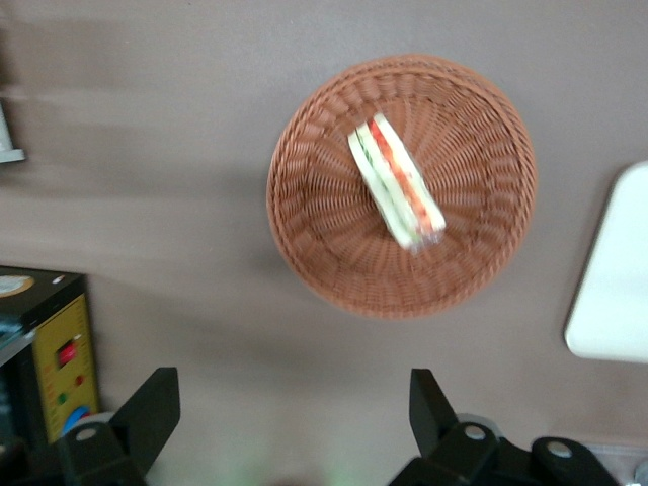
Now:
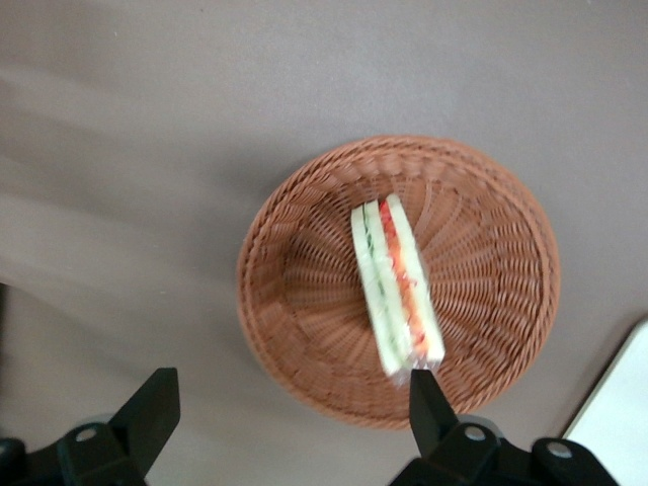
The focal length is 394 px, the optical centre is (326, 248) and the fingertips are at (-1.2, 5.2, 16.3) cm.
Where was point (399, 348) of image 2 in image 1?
[408, 223]
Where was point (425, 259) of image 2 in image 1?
[418, 163]
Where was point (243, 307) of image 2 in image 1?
[279, 236]
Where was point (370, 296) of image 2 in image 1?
[376, 194]
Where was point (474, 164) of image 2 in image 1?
[436, 69]
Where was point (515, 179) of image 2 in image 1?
[474, 73]
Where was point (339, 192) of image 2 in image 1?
[334, 126]
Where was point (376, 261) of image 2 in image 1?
[376, 168]
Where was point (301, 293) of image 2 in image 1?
[323, 219]
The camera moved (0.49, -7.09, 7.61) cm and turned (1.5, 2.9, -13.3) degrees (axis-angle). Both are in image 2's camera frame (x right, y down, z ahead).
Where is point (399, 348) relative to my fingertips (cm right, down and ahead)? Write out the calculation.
Same point in image 1: (408, 223)
Lens distortion: small
With the camera's turn undone = (408, 223) rotated by (-1.5, -2.9, 13.3) degrees = (390, 250)
Shift in y = 250 - 348 = -98 px
Pixels from centre = 250 - 248 = 2 px
Depth = (focal length * move down - pixels from centre * move ahead) / shift = (394 * (-7.09) - 2 * 7.61) / (-98) = (-2793.46 - 15.22) / (-98) = -2808.68 / (-98) = 28.7 cm
Right of the camera = (x - centre x) * depth / focal length = (399 - 326) * 28.7 / 394 = 5.3 cm
Down from the camera = (y - centre y) * depth / focal length = (348 - 248) * 28.7 / 394 = 7.3 cm
From the fingertips = (right, down, depth) - fingertips = (5.3, 7.3, 28.7) - (-1.2, 5.2, 16.3) = (6.5, 2.1, 12.4) cm
Would closing now pinch that exact spot? no
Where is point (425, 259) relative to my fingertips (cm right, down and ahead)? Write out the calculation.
Same point in image 1: (418, 163)
Lens distortion: small
With the camera's turn undone = (418, 163) rotated by (-1.5, -2.9, 13.3) degrees = (413, 195)
Shift in y = 195 - 259 = -64 px
Pixels from centre = 195 - 248 = -53 px
Depth = (focal length * move down - pixels from centre * move ahead) / shift = (394 * (-7.09) - (-53) * 7.61) / (-64) = (-2793.46 - (-403.33)) / (-64) = -2390.13 / (-64) = 37.3 cm
Right of the camera = (x - centre x) * depth / focal length = (425 - 326) * 37.3 / 394 = 9.4 cm
Down from the camera = (y - centre y) * depth / focal length = (259 - 248) * 37.3 / 394 = 1.0 cm
From the fingertips = (right, down, depth) - fingertips = (9.4, 1.0, 37.3) - (-1.2, 5.2, 16.3) = (10.6, -4.2, 21.0) cm
Would closing now pinch that exact spot? no
